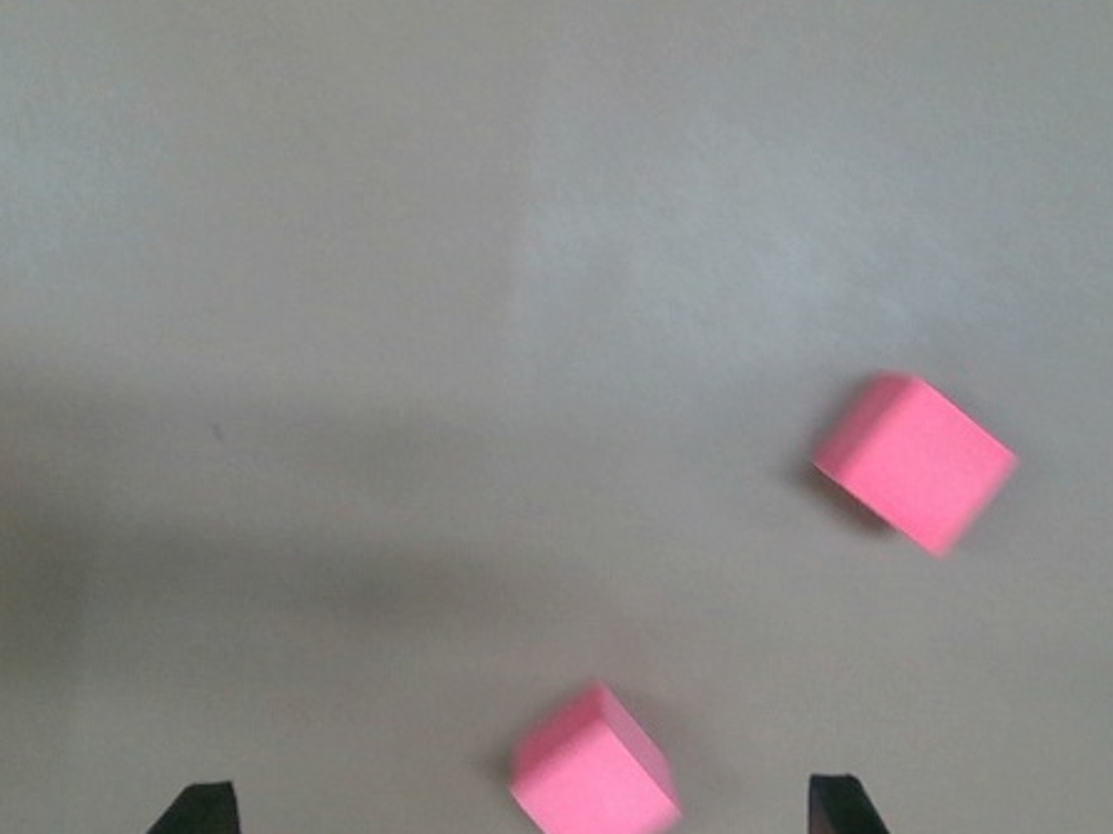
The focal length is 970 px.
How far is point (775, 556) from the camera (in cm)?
51.8
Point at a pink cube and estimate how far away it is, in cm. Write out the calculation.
Location: (591, 777)
Opposite edges: (542, 828), (649, 738)
Size in pixels = √((649 − 542)² + (828 − 738)²) = 140 px
Real size ≈ 7.0 cm
Depth = focal length × real size / size in pixels = 970 × 7.0 / 140 = 48.5 cm
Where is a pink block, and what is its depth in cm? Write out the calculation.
Location: (907, 451)
Opposite edges: (852, 410), (979, 511)
Size in pixels = √((979 − 852)² + (511 − 410)²) = 162 px
Real size ≈ 7.8 cm
Depth = focal length × real size / size in pixels = 970 × 7.8 / 162 = 46.7 cm
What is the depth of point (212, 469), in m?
0.507
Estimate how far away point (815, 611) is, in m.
0.522
